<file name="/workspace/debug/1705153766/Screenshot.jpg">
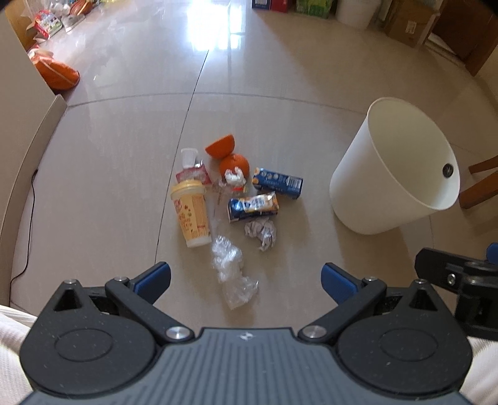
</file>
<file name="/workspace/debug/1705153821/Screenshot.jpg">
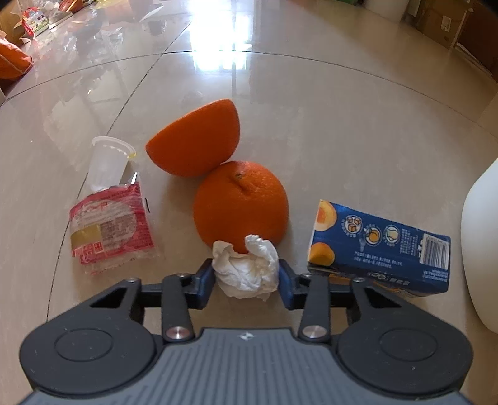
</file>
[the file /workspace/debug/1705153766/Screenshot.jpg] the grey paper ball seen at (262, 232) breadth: 6 cm.
